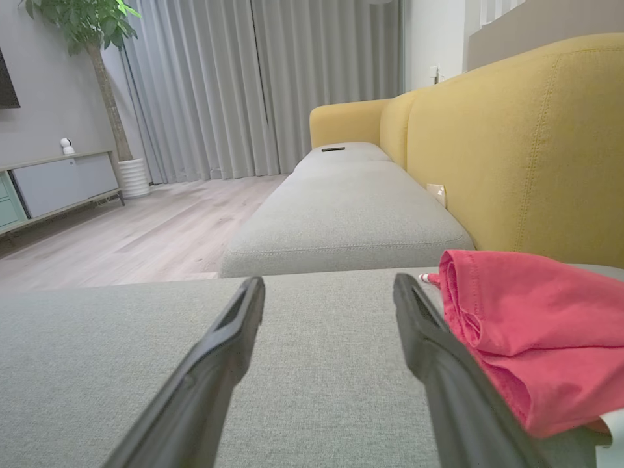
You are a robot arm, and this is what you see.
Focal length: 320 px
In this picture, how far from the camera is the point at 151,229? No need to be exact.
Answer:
~2.2 meters
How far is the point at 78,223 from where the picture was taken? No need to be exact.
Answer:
~2.5 meters
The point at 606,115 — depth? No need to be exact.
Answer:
~0.5 meters
